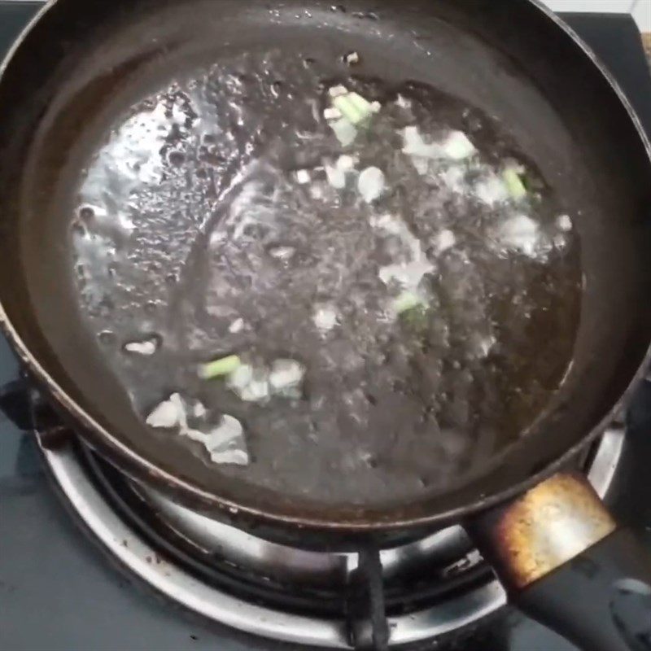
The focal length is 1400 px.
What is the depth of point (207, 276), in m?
0.487
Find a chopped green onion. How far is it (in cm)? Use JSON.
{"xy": [220, 367], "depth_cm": 46.8}
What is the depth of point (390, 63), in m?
0.547
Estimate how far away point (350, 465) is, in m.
0.456
